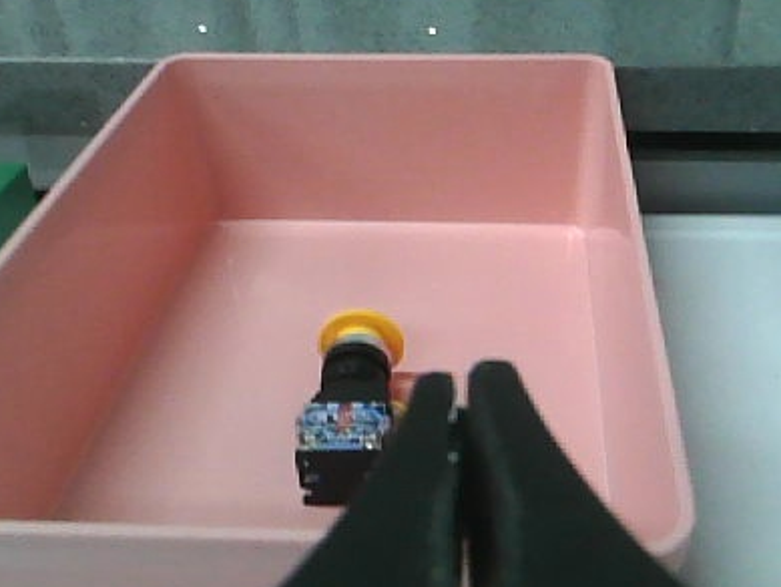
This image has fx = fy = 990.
Q: Seen in this image, does the gripper lie right or left of the yellow cap @ (346, 324)?
A: right
Q: which way does the pink bin @ (69, 495) need to move to get to the yellow cap @ (346, 324)? left or right?
A: right
Q: To get the yellow cap @ (346, 324) to the pink bin @ (69, 495), which way does it have to go in the frame: down or up?
A: down
Q: Does a 4.8in forward stroke of the gripper carry the fingertips past the pink bin @ (69, 495)?
A: no
Q: Determine whether a 5in forward translation of the gripper leaves the fingertips short of the point level with the yellow cap @ (346, 324).
A: yes
